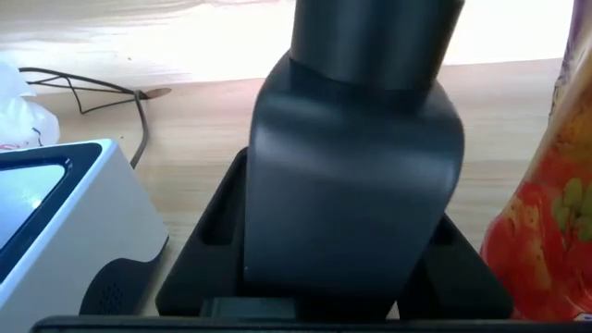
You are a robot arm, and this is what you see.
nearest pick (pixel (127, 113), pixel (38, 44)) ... pixel (127, 113)
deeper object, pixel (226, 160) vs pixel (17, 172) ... pixel (226, 160)
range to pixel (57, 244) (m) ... 0.10
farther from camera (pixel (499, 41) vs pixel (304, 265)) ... pixel (499, 41)
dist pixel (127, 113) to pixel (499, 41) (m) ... 0.44
